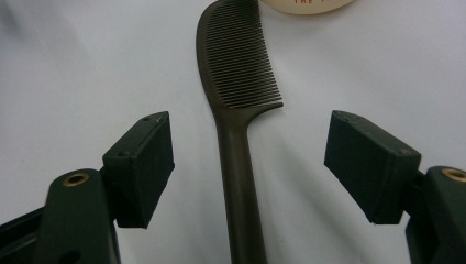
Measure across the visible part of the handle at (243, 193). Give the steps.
True size ≈ 1.8 cm
Opposite edges: (224, 196), (255, 192)
Apparent size = √((255 − 224)² + (196 − 192)²) = 31 px
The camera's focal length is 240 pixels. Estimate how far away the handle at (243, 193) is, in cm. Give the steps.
Distance from the camera = focal length × true size / apparent size = 240 × 1.8 / 31 = 13.9 cm
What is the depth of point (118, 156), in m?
0.069
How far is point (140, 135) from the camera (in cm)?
8.2
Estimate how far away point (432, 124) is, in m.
0.136
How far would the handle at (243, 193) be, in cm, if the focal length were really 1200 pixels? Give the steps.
Distance from the camera = focal length × true size / apparent size = 1200 × 1.8 / 31 = 69.7 cm
